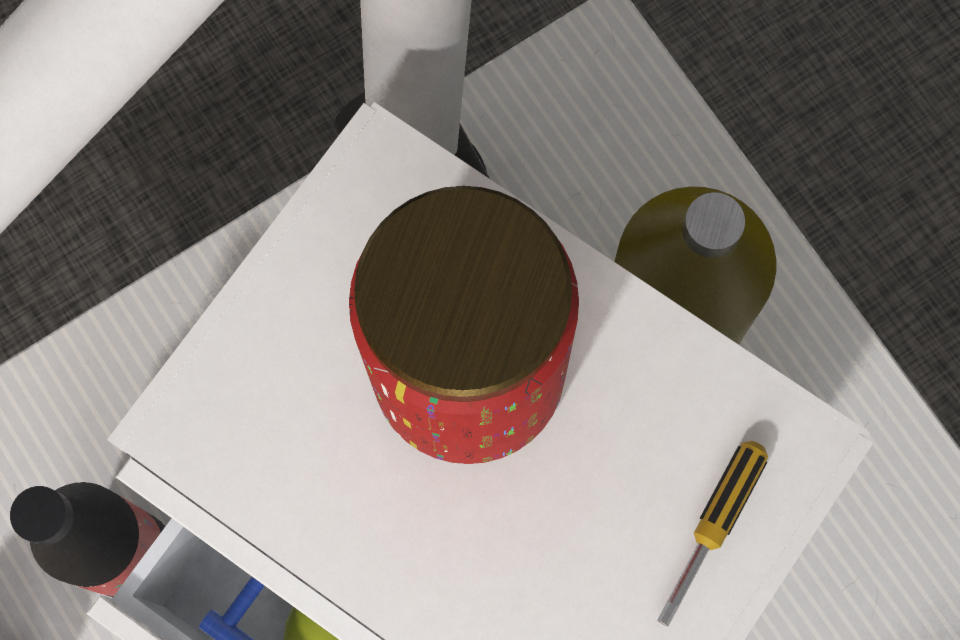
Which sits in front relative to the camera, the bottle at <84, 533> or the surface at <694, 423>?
surface at <694, 423>
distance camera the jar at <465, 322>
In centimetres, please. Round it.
62
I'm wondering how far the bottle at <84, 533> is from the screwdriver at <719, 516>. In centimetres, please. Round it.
38
